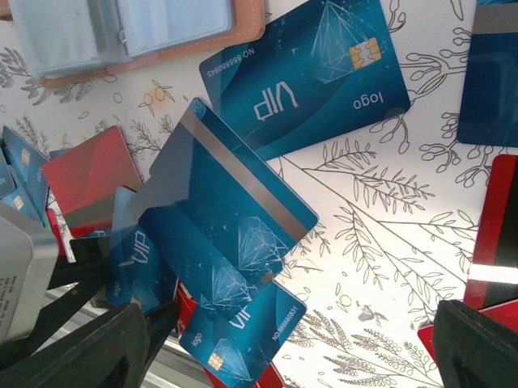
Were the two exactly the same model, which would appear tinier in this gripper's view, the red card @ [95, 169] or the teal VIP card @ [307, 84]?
The red card.
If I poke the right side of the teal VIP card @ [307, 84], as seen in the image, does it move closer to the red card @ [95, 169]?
Yes.
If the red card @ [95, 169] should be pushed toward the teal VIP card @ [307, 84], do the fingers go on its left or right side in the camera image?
Left.
